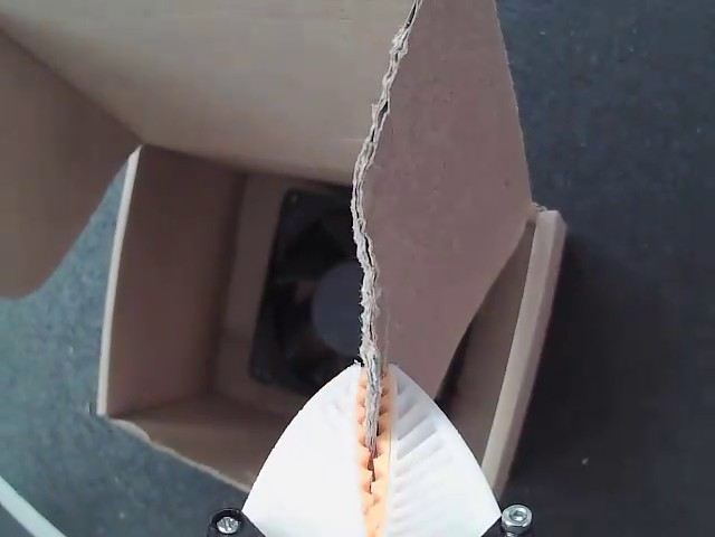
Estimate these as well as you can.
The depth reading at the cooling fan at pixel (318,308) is 299mm.
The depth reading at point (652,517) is 250mm.
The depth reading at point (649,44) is 256mm.
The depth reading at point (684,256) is 251mm.
